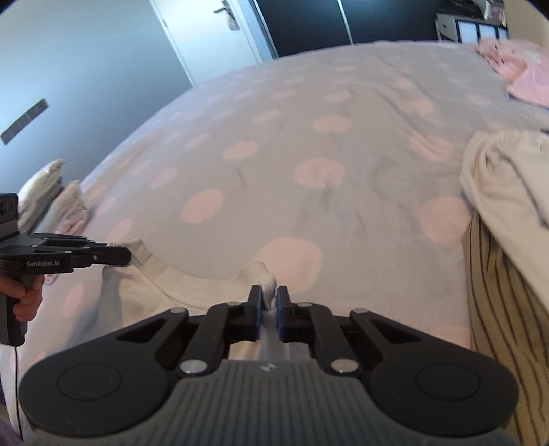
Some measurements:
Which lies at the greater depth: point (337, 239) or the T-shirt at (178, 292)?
Point (337, 239)

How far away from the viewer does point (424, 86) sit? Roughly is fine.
0.45 metres

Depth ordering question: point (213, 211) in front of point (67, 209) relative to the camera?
Yes

